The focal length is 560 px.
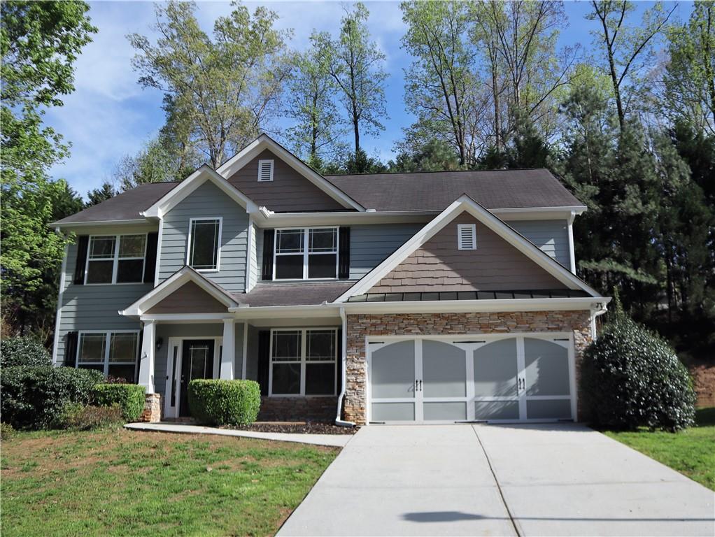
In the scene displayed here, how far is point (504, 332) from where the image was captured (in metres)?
12.6

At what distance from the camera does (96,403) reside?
42.9ft

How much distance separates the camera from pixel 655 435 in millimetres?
9961

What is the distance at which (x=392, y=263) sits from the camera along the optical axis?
13.1 meters

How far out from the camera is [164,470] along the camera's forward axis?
8195 mm

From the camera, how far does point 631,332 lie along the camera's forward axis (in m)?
11.3

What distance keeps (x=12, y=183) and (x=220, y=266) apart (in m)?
6.02

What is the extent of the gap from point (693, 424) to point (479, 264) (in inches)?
207

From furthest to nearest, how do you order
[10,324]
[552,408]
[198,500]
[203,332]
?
[10,324]
[203,332]
[552,408]
[198,500]

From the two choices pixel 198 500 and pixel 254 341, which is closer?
pixel 198 500

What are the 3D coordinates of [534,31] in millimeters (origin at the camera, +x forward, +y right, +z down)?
(29203, 9214, -12303)

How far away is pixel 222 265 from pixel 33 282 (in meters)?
6.33

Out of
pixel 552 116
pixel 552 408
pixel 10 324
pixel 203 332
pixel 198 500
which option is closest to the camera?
pixel 198 500

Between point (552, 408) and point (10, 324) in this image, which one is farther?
point (10, 324)

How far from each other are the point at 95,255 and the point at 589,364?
44.0ft

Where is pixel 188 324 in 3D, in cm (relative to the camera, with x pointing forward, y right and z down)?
(1488, -447, 147)

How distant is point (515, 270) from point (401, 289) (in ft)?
8.70

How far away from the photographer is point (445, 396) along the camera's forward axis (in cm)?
1261

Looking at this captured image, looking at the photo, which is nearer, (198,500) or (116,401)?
(198,500)

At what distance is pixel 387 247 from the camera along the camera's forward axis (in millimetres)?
15539

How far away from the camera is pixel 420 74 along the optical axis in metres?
31.2

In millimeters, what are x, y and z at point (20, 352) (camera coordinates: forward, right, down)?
(15227, -9125, 2284)

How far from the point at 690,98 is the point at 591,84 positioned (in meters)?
4.36
